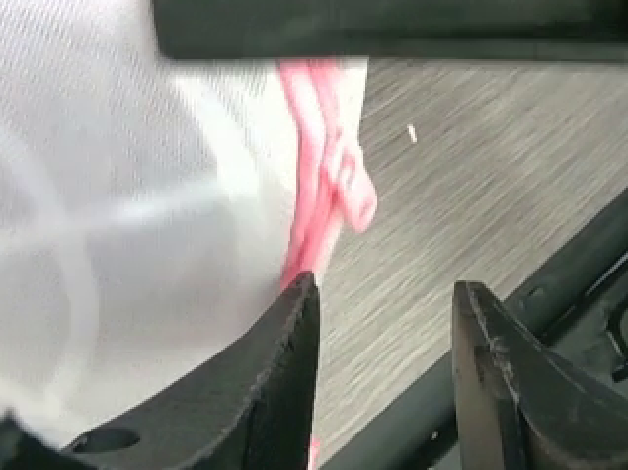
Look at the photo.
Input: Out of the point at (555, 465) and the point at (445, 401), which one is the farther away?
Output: the point at (445, 401)
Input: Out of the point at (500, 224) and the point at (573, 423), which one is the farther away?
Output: the point at (500, 224)
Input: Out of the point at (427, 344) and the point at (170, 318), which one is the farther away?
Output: the point at (427, 344)
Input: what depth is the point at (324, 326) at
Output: about 34.0 centimetres
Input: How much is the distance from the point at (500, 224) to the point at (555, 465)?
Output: about 33.1 centimetres
